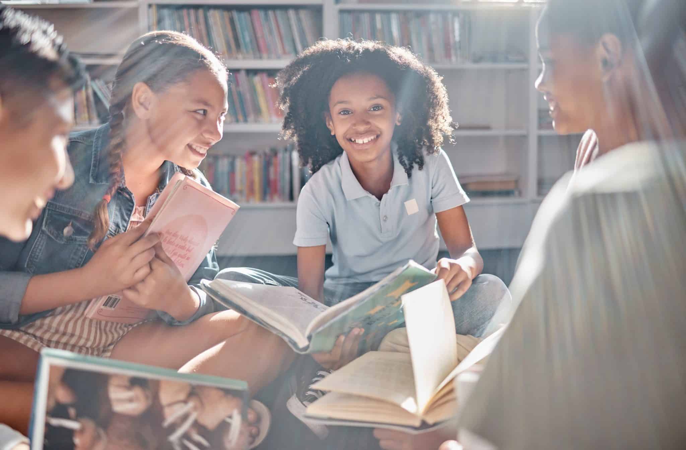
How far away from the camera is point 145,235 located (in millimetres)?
897

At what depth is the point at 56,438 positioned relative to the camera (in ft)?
1.69

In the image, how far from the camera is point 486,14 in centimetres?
285

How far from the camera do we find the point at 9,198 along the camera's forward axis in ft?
1.92

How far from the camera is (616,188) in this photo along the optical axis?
41cm

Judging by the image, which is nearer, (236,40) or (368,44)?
(368,44)

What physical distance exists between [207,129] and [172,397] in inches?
27.4

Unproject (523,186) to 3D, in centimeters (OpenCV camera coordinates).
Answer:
(99, -21, 300)

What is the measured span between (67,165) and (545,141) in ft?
9.44

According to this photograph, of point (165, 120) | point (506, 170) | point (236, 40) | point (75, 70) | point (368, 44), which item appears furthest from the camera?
point (506, 170)

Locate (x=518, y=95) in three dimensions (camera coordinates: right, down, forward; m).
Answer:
(0.96, -0.71, 2.99)

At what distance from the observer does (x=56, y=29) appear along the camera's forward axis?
2.84 meters

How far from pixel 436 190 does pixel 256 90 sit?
1.60 m

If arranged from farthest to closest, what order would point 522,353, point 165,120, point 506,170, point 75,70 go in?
point 506,170 → point 165,120 → point 75,70 → point 522,353

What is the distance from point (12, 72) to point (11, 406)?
20.9 inches

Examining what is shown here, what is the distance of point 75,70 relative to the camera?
68 centimetres

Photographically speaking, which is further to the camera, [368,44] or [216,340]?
[368,44]

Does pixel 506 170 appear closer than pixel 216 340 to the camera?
No

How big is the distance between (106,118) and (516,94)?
2.15 meters

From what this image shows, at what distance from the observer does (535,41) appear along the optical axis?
287 centimetres

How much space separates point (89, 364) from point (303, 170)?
2.34 meters

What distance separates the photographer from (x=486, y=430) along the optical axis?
0.43m

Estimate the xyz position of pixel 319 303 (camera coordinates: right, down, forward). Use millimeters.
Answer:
(-42, 141, 978)
